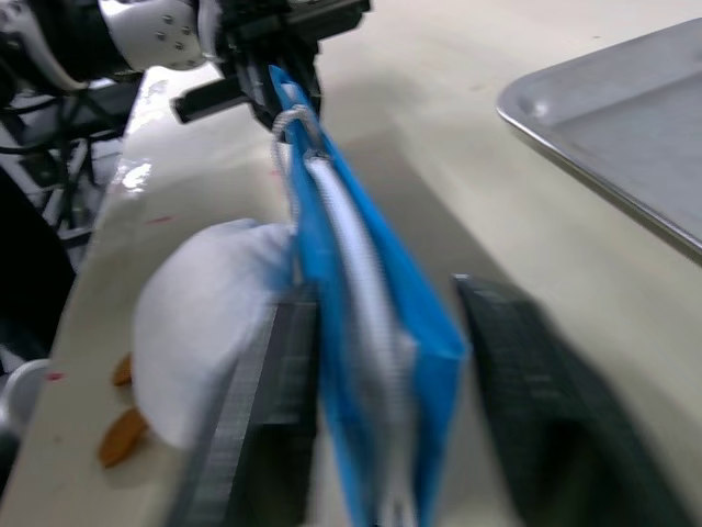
In this image, the depth of the spot at pixel x=541, y=362 is roughly 6.7 cm.
A straight line from the spot at pixel x=541, y=362 to the spot at pixel x=192, y=92 would be 22.7 cm long.
Compared with the spot at pixel x=200, y=289, the spot at pixel x=276, y=98 is farther from the lens by 5.6 cm.
The distance of the spot at pixel x=251, y=74 from the spot at pixel x=200, y=289 is about 12.2 cm.
The distance from the camera to the spot at pixel x=251, y=74 comes out to 21.1 cm.
From the viewpoint of this photo, the spot at pixel x=275, y=236 is 15.9 cm away.
The distance from the camera to the spot at pixel x=192, y=92 is 23.2 cm.
The spot at pixel x=528, y=351 has a depth from the camera of 7.0 cm.
